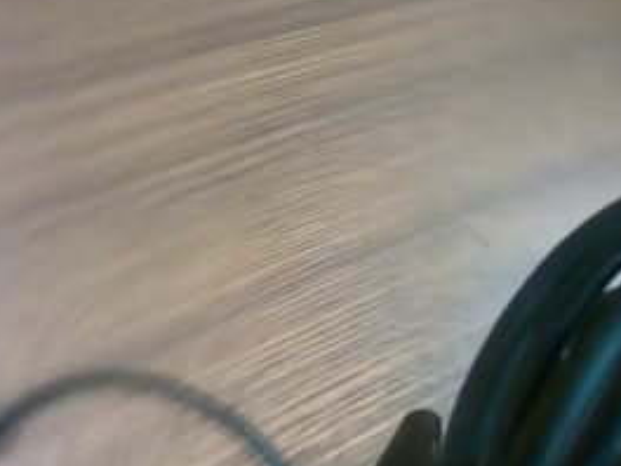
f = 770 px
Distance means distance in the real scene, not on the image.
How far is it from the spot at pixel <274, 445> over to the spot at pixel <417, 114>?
I get 14.6 cm.
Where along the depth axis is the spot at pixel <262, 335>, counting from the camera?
27.7 cm from the camera.
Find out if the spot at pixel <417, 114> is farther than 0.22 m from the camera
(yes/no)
Yes
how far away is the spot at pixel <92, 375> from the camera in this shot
Maybe 26.2 cm.
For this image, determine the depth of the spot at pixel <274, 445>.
About 26.6 cm from the camera.
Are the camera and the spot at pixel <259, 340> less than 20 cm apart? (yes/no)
No
